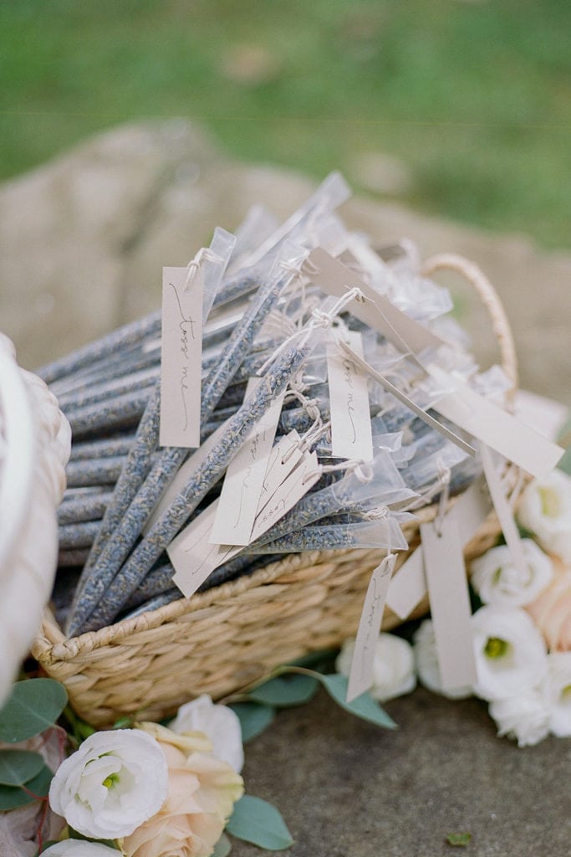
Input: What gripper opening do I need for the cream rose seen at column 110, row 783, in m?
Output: 0.059 m
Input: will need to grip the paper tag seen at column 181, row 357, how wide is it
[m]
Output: 0.020 m
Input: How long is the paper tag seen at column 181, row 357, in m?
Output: 0.090 m
